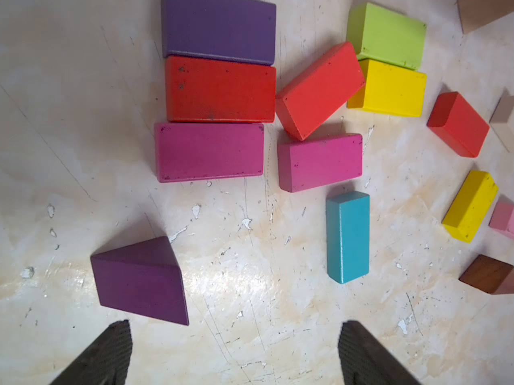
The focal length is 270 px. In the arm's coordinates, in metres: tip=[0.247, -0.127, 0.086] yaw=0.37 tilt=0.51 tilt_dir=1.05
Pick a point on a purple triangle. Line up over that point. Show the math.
Purple triangle: pixel (140, 279)
Going straight down, the gripper lands at: (180, 254)
Offset right in the picture: about -0.025 m
Offset up in the picture: about 0.001 m
Picture right, in the arm's axes = (cos(yaw), sin(yaw)) = (cos(0.37), sin(0.37)) = (0.932, 0.362)
Picture up, in the arm's axes = (-sin(yaw), cos(yaw)) = (-0.362, 0.932)
Move = offset right * picture right + offset up * picture up = -0.025 * (0.932, 0.362) + 0.001 * (-0.362, 0.932) = (-0.024, -0.008) m
Target = tip + move = (0.247, -0.127) + (-0.024, -0.008) = (0.223, -0.135) m
Length of the move = sqrt((-0.024)^2 + (-0.008)^2) = 0.025 m
Lined up before moving (within 0.02 m)? 0.025 >= 0.02, so no
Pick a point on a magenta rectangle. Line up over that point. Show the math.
Magenta rectangle: pixel (209, 152)
Going straight down, the gripper lands at: (180, 254)
Offset right in the picture: about 0.015 m
Offset up in the picture: about 0.058 m
Picture right, in the arm's axes = (cos(yaw), sin(yaw)) = (cos(0.37), sin(0.37)) = (0.932, 0.362)
Picture up, in the arm's axes = (-sin(yaw), cos(yaw)) = (-0.362, 0.932)
Move = offset right * picture right + offset up * picture up = 0.015 * (0.932, 0.362) + 0.058 * (-0.362, 0.932) = (-0.007, 0.059) m
Target = tip + move = (0.247, -0.127) + (-0.007, 0.059) = (0.240, -0.068) m
Length of the move = sqrt((-0.007)^2 + 0.059^2) = 0.059 m
Lined up before moving (within 0.02 m)? 0.059 >= 0.02, so no
